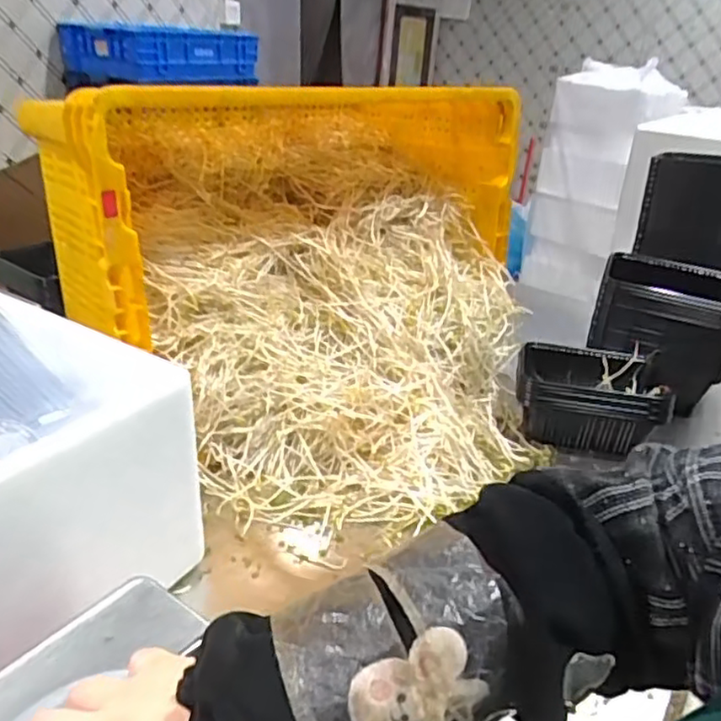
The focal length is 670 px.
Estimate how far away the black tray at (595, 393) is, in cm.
84.7
